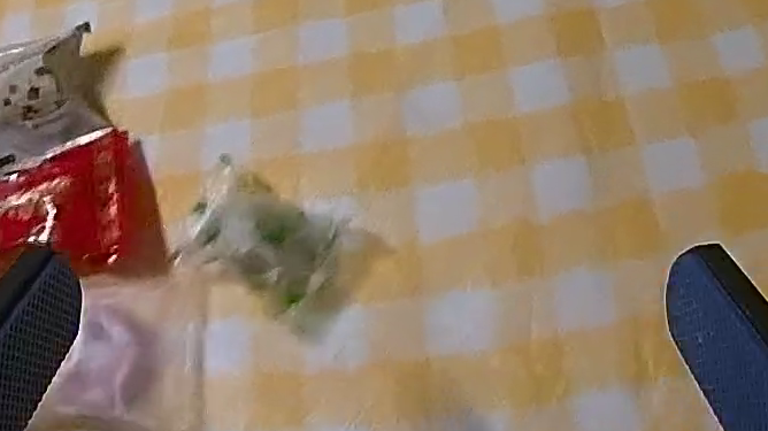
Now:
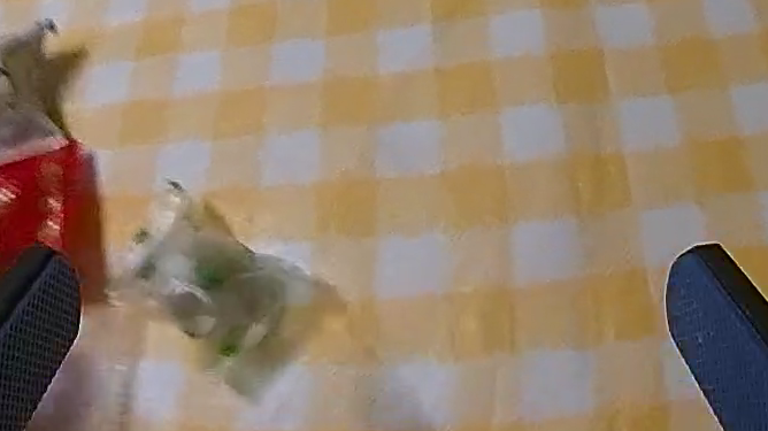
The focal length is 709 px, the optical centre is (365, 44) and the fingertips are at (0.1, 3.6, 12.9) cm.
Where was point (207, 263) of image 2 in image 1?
[264, 223]
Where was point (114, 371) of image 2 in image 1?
[185, 331]
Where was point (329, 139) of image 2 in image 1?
[360, 106]
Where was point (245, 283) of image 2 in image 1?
[301, 238]
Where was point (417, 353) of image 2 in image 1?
[458, 289]
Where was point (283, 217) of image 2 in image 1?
[325, 179]
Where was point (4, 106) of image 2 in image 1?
[50, 104]
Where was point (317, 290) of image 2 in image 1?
[365, 238]
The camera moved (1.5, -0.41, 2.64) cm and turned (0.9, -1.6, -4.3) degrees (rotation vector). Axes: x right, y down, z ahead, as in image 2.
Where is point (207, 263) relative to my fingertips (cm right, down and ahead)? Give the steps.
Match in image 1: (264, 223)
Lens distortion: too large to triangulate
Estimated depth ≈ 18.8 cm
Right of the camera ≈ -4.4 cm
Down from the camera ≈ 6.1 cm
From the fingertips = (right, down, depth) − fingertips = (-4.4, 6.1, 18.8) − (0.1, 3.6, 12.9) = (-4.5, 2.5, 5.9) cm
If I closed now, would that point be between the fingertips? no
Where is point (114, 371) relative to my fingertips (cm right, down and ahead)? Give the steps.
Match in image 1: (185, 331)
Lens distortion: too large to triangulate
Estimated depth ≈ 18.9 cm
Right of the camera ≈ -7.6 cm
Down from the camera ≈ 9.9 cm
From the fingertips = (right, down, depth) − fingertips = (-7.6, 9.9, 18.9) − (0.1, 3.6, 12.9) = (-7.7, 6.3, 6.0) cm
If I closed now, would that point be between the fingertips? no
